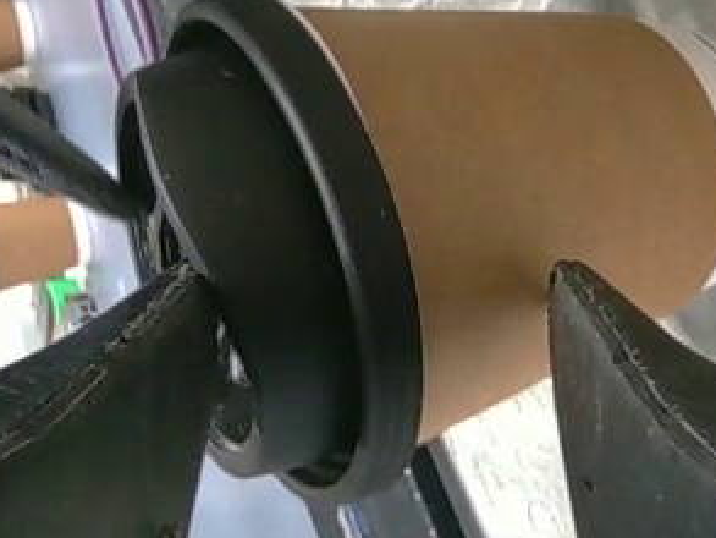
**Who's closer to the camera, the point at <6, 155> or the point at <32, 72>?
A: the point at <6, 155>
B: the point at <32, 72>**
A

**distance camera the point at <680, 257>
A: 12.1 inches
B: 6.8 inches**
B

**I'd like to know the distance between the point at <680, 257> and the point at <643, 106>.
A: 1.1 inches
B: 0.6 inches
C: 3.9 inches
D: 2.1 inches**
A

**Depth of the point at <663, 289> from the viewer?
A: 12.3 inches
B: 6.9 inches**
B

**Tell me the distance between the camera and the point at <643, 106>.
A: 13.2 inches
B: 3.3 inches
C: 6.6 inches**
C

